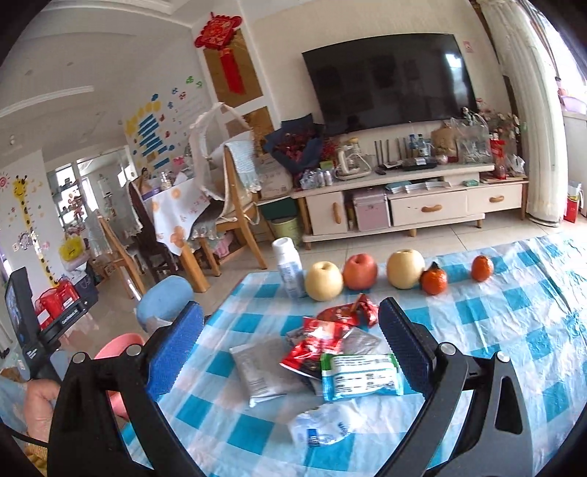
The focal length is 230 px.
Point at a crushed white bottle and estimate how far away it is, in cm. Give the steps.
Pixel: (288, 257)
Opposite edges: (278, 270), (301, 265)
Size in the image = sqrt((301 - 278)**2 + (270 - 265)**2) = 24 px
True size ~ 4.7 cm
Depth = focal length * true size / size in the image = 230 * 4.7 / 24 = 45.0 cm
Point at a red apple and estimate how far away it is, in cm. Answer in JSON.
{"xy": [359, 274], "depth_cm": 42.2}
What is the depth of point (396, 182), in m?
1.31
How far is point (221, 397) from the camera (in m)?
0.28
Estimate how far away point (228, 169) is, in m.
1.31
